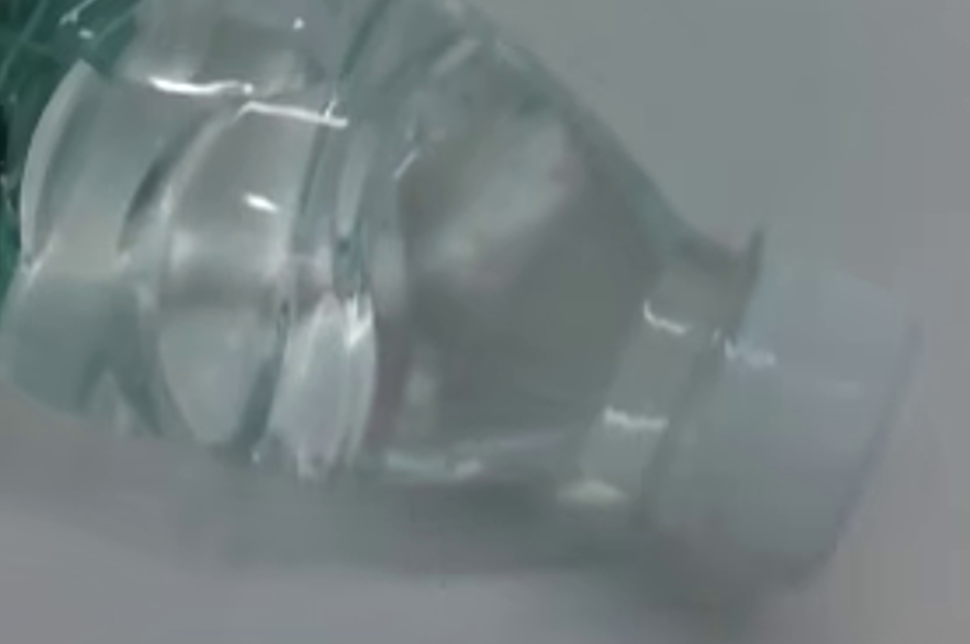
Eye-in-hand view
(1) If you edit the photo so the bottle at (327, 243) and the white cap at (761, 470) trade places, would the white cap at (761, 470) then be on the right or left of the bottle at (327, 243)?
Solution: left
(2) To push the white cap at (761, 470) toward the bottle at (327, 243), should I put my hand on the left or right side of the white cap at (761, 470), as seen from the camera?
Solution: right
